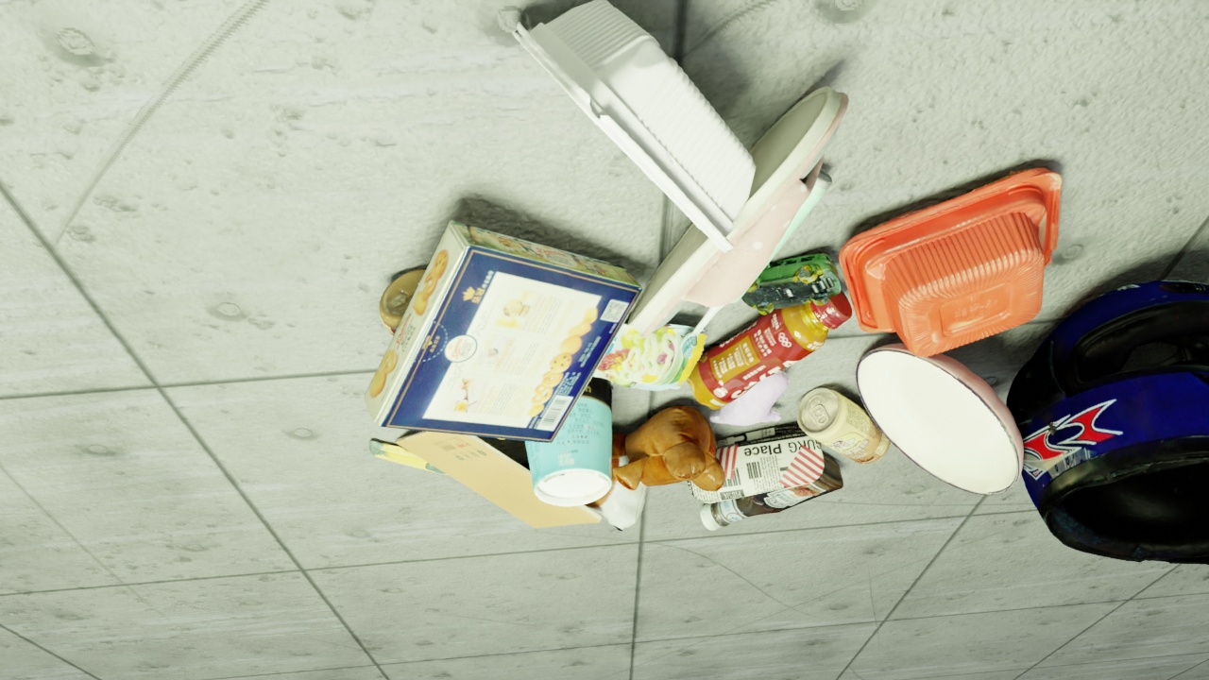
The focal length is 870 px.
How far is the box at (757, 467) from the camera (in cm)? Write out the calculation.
Endpoints: (690, 484), (824, 459)
Physical size ≈ 16.1 cm
Apparent size = √((824 − 690)² + (484 − 459)²) = 136 px
Depth = focal length × physical size / apparent size = 870 × 16.1 / 136 = 103.0 cm
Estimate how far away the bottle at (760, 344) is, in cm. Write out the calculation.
Endpoints: (692, 392), (847, 298)
Physical size ≈ 17.6 cm
Apparent size = √((847 − 692)² + (392 − 298)²) = 181 px
Depth = focal length × physical size / apparent size = 870 × 17.6 / 181 = 84.6 cm
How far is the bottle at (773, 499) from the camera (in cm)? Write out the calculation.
Endpoints: (703, 525), (839, 468)
Physical size ≈ 19.4 cm
Apparent size = √((839 − 703)² + (525 − 468)²) = 147 px
Depth = focal length × physical size / apparent size = 870 × 19.4 / 147 = 114.8 cm
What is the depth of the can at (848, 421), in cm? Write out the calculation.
Endpoints: (801, 398), (883, 455)
Physical size ≈ 11.4 cm
Apparent size = √((883 − 801)² + (455 − 398)²) = 100 px
Depth = focal length × physical size / apparent size = 870 × 11.4 / 100 = 99.2 cm
